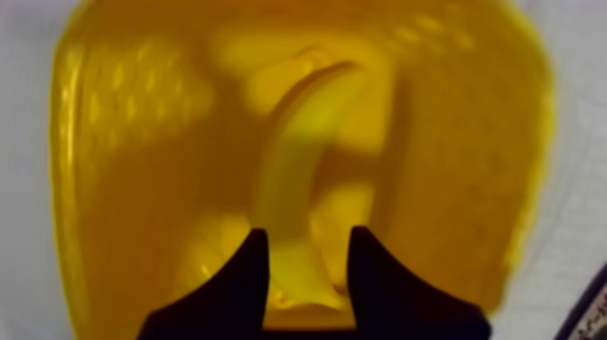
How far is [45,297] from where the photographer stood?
0.249 metres

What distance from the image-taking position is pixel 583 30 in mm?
188

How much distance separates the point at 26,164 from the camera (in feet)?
0.750

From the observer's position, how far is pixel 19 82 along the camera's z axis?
220 millimetres

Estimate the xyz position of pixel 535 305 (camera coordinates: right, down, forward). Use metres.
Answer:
(0.195, 0.111, 0.231)

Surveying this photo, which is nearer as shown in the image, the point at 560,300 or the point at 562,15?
the point at 562,15

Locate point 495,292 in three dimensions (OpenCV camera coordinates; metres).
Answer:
(0.148, 0.092, 0.228)

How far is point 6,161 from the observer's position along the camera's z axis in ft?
0.756

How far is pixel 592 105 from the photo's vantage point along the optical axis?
0.199 metres

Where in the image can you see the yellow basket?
[108,181]

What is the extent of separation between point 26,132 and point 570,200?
44.6cm

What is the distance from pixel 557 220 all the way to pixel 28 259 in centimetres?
45.8

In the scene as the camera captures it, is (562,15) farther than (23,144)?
No

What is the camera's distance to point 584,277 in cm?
22.1

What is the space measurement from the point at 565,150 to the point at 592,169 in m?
0.035

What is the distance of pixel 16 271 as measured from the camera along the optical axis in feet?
0.818

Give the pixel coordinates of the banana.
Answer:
(298, 172)

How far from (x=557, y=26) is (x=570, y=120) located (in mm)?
71

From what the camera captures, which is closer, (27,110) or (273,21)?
(273,21)
